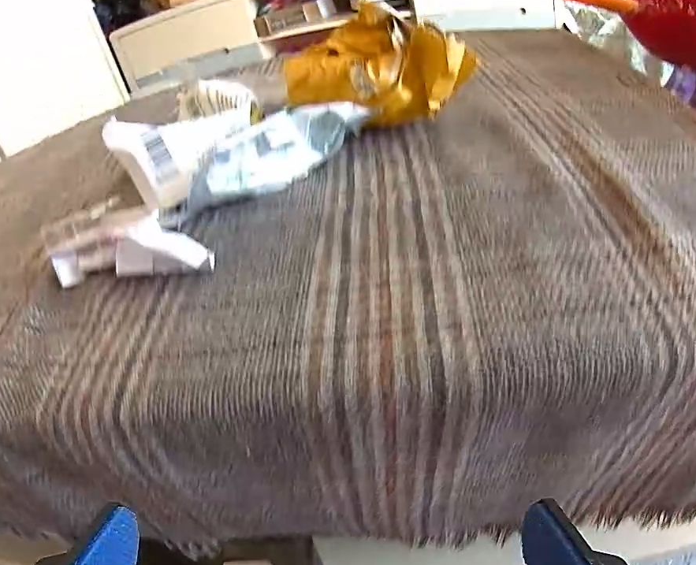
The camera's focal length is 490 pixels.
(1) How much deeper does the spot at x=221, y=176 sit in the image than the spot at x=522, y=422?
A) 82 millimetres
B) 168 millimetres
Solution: A
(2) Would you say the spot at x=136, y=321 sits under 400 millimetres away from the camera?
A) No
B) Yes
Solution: B
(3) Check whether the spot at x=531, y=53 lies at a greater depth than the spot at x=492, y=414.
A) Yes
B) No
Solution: A
